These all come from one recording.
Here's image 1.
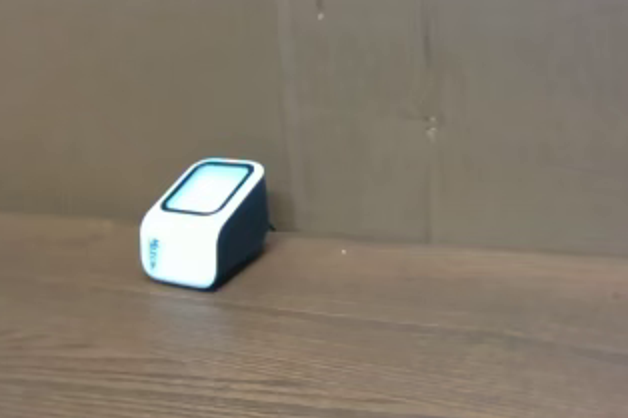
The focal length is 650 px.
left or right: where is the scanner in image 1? Left.
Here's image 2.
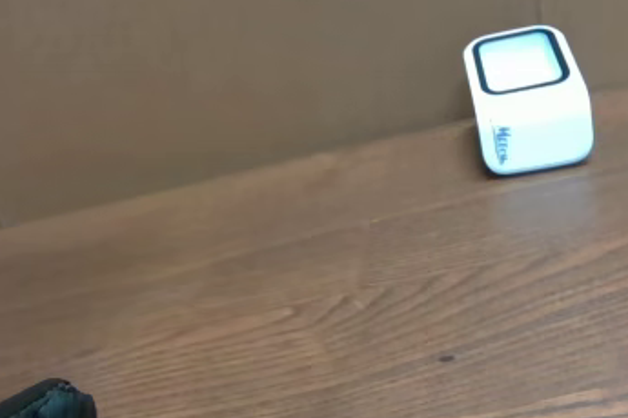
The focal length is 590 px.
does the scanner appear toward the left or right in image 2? Right.
